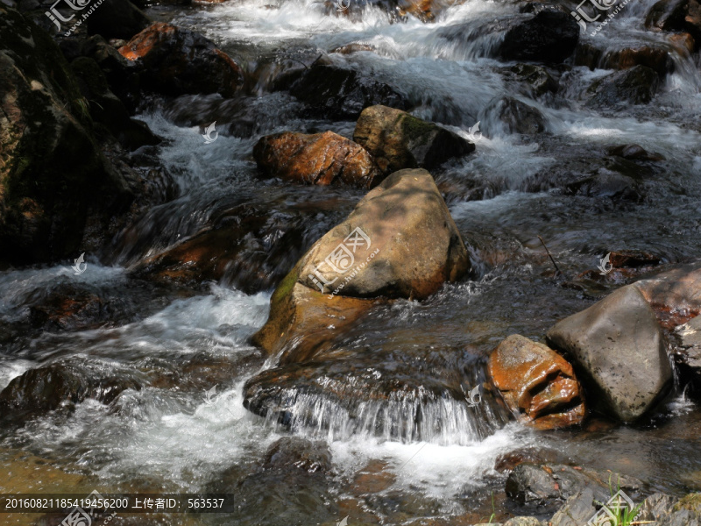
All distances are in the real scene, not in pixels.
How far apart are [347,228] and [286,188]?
259cm

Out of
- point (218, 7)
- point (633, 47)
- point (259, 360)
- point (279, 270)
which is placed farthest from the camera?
point (218, 7)

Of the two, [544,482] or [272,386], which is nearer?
[544,482]

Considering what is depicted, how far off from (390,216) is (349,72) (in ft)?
17.1

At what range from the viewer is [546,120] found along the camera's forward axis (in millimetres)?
9853

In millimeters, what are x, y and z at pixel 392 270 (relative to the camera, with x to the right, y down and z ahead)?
(342, 60, 5219)

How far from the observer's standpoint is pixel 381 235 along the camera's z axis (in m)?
5.30

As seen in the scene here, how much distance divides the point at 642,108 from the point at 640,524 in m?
9.58

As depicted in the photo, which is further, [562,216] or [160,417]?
[562,216]

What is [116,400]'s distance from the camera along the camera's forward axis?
4.51 m

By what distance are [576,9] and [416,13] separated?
3687mm

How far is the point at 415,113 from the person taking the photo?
9628 mm

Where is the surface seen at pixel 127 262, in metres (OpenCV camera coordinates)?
(-2.43, 0.00, 7.02)

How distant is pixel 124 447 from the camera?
4043 millimetres

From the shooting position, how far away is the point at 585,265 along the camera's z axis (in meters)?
5.93

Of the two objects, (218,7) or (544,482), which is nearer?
(544,482)

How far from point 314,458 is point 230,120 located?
6860 mm

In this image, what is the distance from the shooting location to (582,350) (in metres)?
4.09

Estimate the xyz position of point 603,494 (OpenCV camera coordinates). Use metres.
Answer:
(1.19, 1.09, 3.07)

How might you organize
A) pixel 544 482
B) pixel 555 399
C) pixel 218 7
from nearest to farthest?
pixel 544 482
pixel 555 399
pixel 218 7

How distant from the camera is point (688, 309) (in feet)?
15.2

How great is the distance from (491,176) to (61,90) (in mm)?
5080

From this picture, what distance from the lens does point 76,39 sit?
9605mm
